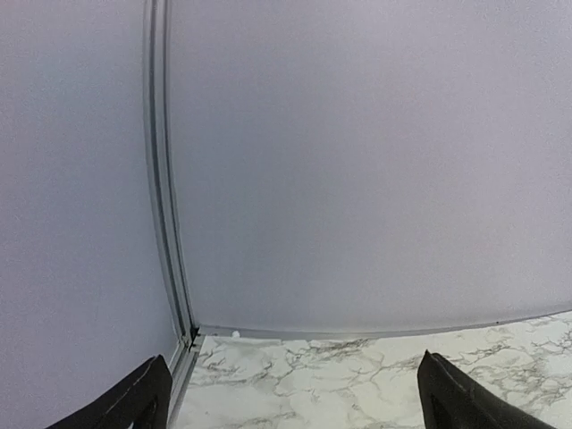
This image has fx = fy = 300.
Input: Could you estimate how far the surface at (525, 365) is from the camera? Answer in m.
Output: It's about 0.388 m away.
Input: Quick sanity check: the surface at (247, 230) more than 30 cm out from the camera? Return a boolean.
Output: True
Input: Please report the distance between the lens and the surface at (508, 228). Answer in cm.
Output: Maybe 45.6 cm.
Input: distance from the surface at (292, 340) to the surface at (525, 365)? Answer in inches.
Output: It's about 17.4 in.
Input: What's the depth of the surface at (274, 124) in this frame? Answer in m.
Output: It's about 0.420 m away.
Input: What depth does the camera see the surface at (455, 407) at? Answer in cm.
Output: The surface at (455, 407) sits about 6.5 cm away.
